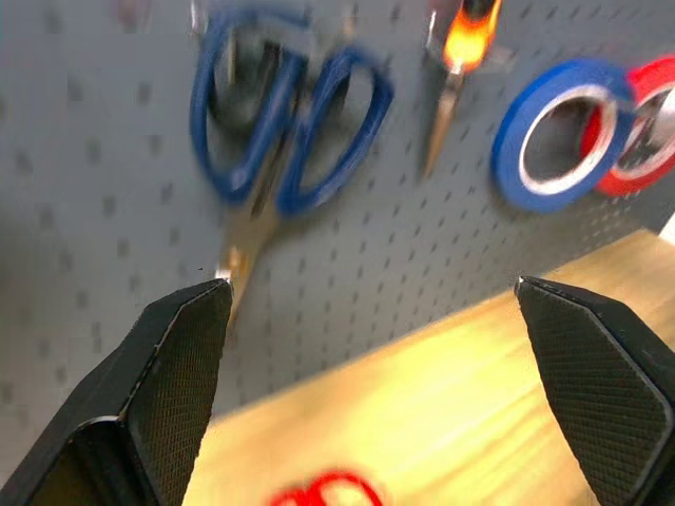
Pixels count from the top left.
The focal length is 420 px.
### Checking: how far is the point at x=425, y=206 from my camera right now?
approximately 30.4 centimetres

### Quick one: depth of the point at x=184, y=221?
approximately 22.1 centimetres

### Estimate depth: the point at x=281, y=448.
approximately 30.8 centimetres

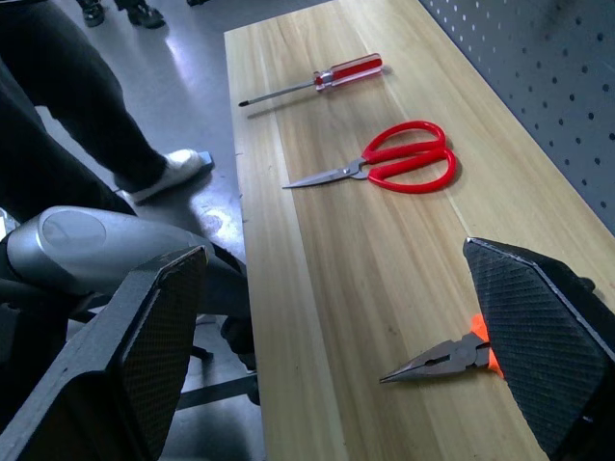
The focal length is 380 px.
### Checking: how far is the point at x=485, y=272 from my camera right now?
approximately 9.4 centimetres

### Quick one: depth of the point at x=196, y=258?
approximately 9.5 centimetres

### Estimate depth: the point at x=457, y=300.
approximately 28.9 centimetres

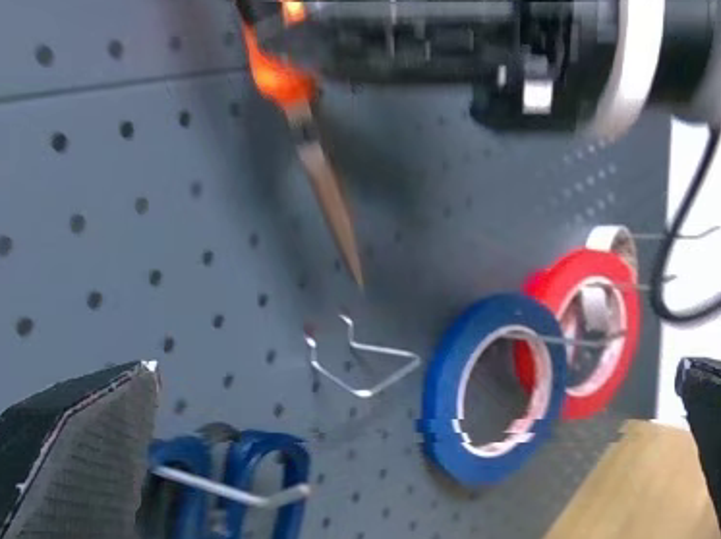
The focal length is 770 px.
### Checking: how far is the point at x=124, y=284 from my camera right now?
approximately 26.3 centimetres

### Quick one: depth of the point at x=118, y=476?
approximately 8.9 centimetres

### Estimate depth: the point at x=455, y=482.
approximately 46.6 centimetres

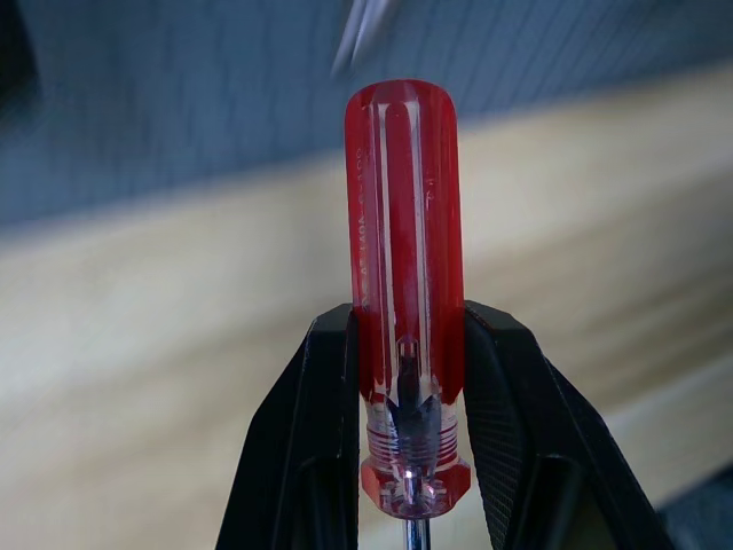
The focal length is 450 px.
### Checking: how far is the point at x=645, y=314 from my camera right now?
approximately 31.8 centimetres

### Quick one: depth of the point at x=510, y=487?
approximately 6.7 centimetres

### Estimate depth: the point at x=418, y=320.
approximately 9.0 centimetres

